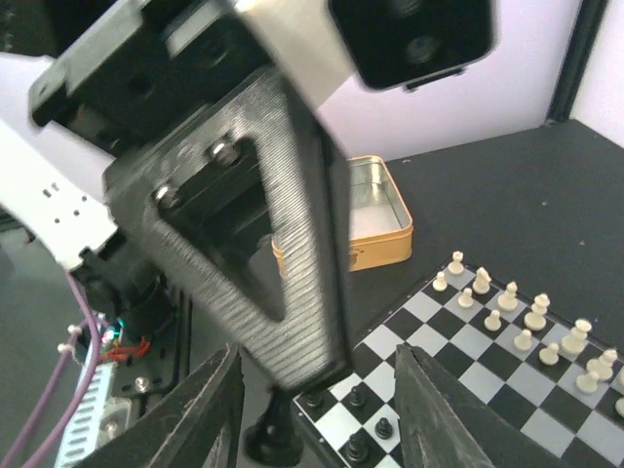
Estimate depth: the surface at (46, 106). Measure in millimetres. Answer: The camera is 103 millimetres from the surface at (46, 106).
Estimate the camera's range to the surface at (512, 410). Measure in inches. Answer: Close to 13 inches.
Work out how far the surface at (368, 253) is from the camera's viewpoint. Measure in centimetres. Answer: About 49 centimetres from the camera.
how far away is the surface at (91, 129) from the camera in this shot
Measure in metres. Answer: That's 0.11 metres.
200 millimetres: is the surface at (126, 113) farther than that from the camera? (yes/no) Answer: No.
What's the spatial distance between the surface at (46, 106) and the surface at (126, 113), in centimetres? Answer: About 2 centimetres apart.
